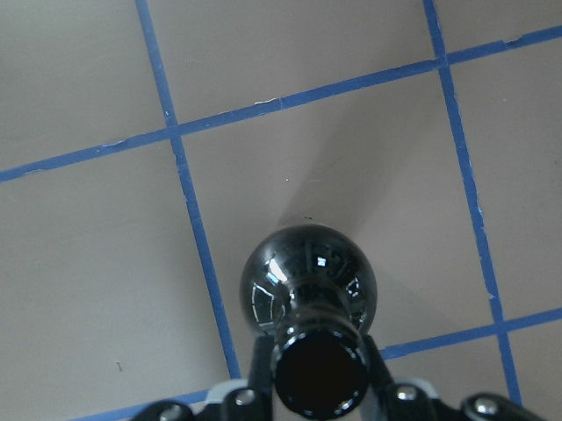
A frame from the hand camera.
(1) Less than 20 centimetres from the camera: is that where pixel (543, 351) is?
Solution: No
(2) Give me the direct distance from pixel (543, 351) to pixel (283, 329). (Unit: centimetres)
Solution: About 32.1 centimetres
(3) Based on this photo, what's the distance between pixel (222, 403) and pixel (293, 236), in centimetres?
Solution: About 12.1 centimetres
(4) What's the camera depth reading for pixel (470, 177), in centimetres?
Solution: About 35.2 centimetres
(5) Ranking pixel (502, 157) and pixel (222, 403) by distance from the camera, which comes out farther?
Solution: Pixel (502, 157)
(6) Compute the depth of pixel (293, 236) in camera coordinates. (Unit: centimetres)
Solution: About 22.4 centimetres
